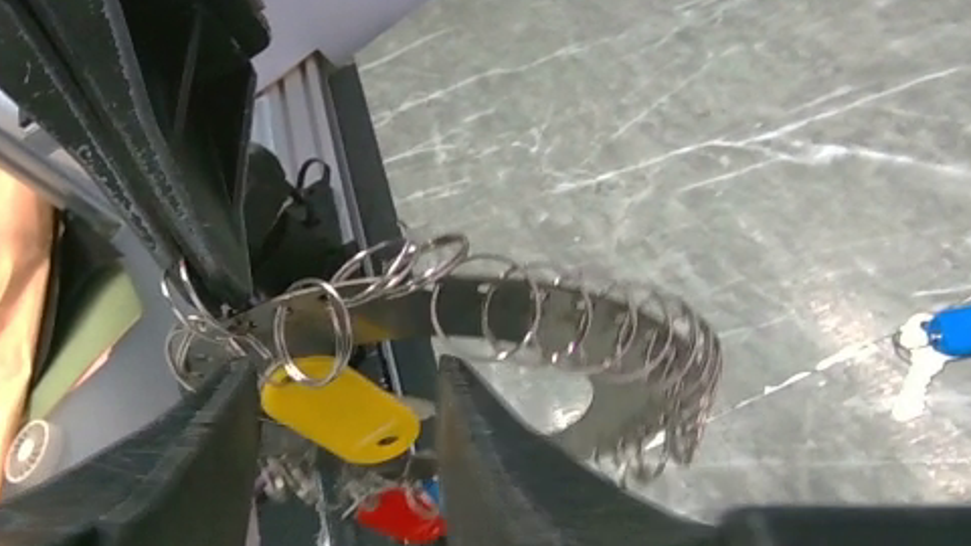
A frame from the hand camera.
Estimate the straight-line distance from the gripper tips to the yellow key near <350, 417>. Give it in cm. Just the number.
4.2
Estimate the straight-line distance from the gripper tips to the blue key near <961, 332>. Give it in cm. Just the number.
33.7
